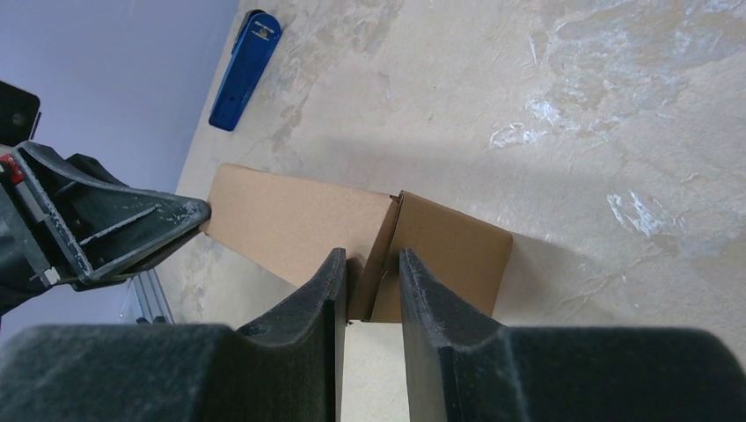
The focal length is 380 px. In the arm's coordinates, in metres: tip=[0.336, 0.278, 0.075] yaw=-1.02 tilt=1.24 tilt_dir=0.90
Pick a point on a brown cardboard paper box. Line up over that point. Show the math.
Brown cardboard paper box: at (286, 217)
Spot straight below the gripper: (473, 265)
Error right in the image ≈ -0.052 m
Error up in the image ≈ 0.021 m
Image right, in the arm's axes = (cos(yaw), sin(yaw)) = (cos(-1.02), sin(-1.02)) = (0.523, -0.852)
Image up, in the arm's axes = (-sin(yaw), cos(yaw)) = (0.852, 0.523)
Move = error right · image right + error up · image up = -0.052 · (0.523, -0.852) + 0.021 · (0.852, 0.523) = (-0.009, 0.055) m
Target = tip + move = (0.336, 0.278) + (-0.009, 0.055) = (0.327, 0.333) m
Distance to move = √((-0.009)² + 0.055²) = 0.056 m
Lined up to begin with (within 0.02 m)? 0.056 ≥ 0.02, so no
